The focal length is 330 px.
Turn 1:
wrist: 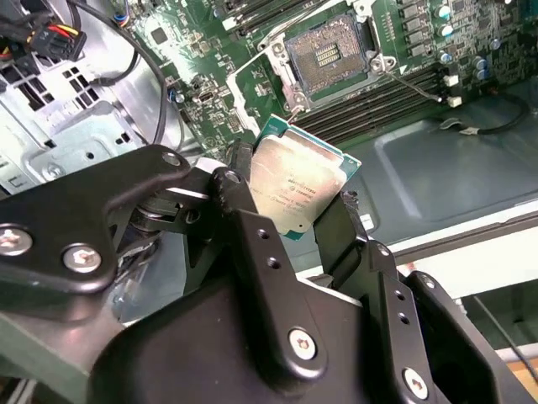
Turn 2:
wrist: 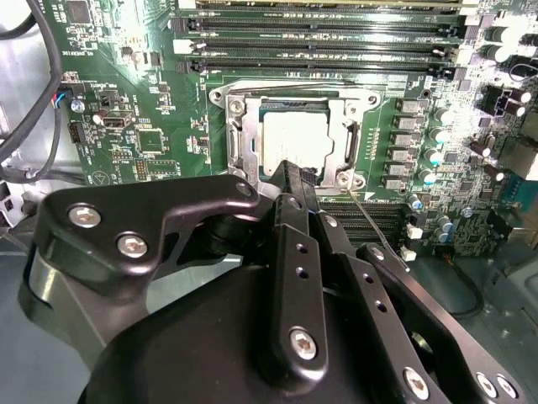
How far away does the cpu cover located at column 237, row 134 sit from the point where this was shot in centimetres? 21 centimetres
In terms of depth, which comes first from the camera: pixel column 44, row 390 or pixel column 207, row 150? pixel column 44, row 390
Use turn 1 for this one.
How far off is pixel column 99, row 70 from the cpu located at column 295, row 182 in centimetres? 25 centimetres
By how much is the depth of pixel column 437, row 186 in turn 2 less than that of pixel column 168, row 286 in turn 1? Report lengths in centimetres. 5 centimetres
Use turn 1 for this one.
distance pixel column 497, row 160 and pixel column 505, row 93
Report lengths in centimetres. 9 centimetres
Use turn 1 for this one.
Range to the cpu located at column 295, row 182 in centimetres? 15 centimetres
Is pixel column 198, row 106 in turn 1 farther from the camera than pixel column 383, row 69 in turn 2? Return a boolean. true
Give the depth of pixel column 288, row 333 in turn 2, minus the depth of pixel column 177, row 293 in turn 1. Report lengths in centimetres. -20 centimetres
